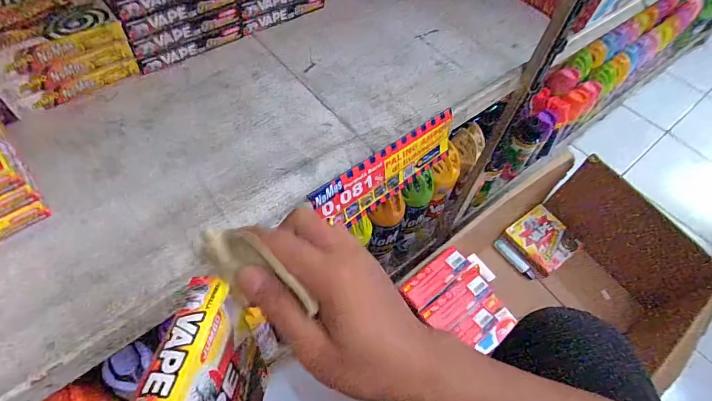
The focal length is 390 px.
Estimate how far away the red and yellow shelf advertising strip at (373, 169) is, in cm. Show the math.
Endpoints: (310, 204), (453, 116)
Real size ~ 18.5 cm
Size in the image = sqrt((453 - 310)**2 + (204 - 116)**2) = 168 px
Distance from the camera = focal length * real size / size in the image = 390 * 18.5 / 168 = 42.9 cm
